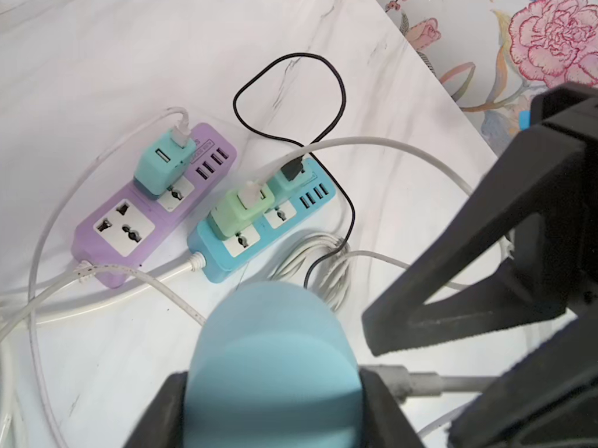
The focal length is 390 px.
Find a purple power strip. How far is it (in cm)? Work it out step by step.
Pixel: (131, 224)
Opposite edges: (131, 179), (177, 225)
Size in pixels = √((177 − 131)² + (225 − 179)²) = 65 px
Actual size ≈ 5.1 cm
Distance = focal length × actual size ÷ size in pixels = 390 × 5.1 ÷ 65 = 30.6 cm
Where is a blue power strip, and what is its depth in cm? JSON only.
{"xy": [224, 253], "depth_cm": 32.8}
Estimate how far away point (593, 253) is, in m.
0.123
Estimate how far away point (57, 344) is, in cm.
27.2
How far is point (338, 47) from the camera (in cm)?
60.1
